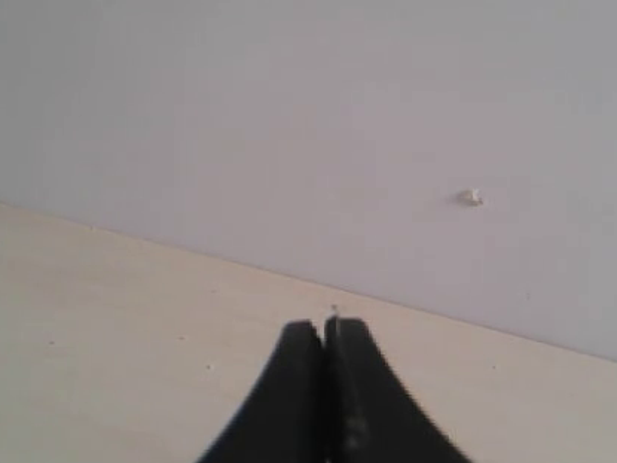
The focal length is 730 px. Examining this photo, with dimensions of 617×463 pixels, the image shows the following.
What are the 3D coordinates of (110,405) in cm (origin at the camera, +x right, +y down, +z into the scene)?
(-13.2, 11.6, 50.3)

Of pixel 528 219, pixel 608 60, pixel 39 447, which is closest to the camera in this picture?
pixel 39 447

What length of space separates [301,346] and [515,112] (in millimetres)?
550

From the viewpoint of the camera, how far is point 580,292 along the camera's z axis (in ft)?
2.28

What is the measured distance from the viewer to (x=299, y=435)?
8.4 cm

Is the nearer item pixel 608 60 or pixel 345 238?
pixel 608 60

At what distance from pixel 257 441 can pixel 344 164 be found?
58.5 cm

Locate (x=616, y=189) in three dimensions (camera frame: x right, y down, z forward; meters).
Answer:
(0.268, -0.037, 0.638)

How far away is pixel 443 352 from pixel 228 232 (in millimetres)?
232

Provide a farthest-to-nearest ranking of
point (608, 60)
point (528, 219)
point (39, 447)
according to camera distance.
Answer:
point (528, 219), point (608, 60), point (39, 447)

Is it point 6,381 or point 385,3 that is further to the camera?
point 385,3

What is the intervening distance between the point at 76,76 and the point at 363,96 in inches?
10.16

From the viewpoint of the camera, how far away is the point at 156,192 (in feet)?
2.31

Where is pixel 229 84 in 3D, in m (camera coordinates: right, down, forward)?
(-0.069, -0.129, 0.636)

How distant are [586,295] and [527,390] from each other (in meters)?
0.12

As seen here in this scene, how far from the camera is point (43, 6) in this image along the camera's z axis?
62.3cm

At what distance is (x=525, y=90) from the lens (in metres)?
0.60

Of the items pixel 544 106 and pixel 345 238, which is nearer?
pixel 544 106

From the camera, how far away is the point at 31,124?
0.68 meters

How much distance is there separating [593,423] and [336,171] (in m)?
0.30

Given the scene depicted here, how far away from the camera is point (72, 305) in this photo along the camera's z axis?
603 mm

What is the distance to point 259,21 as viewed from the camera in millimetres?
603

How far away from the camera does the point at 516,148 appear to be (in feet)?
2.07
